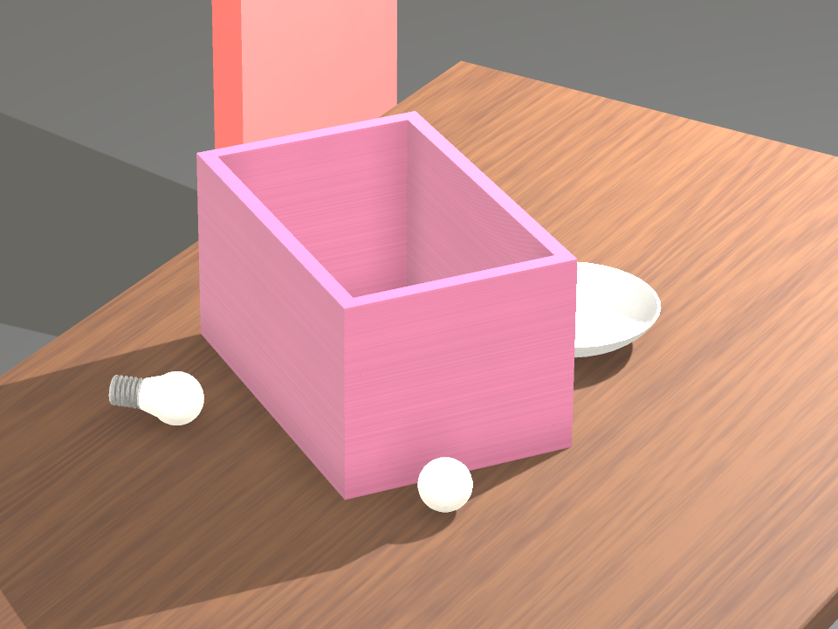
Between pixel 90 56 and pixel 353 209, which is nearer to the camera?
pixel 353 209

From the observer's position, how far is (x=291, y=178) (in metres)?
3.079

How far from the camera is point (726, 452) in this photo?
295.4 cm

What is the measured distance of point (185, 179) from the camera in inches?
197.14

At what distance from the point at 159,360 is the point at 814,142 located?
220.0 centimetres

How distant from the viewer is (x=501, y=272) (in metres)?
2.860

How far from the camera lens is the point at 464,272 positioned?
3.056m

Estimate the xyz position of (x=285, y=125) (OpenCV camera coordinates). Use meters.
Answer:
(-0.161, -0.228, 4.438)

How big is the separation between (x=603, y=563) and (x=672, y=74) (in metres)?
2.584

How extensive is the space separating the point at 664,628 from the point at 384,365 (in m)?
0.308

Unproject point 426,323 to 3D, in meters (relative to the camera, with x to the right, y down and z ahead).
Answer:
(0.006, 0.007, 2.844)

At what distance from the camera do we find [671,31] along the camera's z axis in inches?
214.97

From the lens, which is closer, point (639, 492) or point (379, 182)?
point (639, 492)

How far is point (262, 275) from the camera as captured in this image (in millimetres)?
2957

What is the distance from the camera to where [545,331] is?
2897mm

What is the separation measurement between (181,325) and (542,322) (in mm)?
387

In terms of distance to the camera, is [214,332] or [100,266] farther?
[100,266]

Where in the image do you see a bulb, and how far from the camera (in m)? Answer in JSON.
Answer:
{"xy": [160, 396], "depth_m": 2.963}
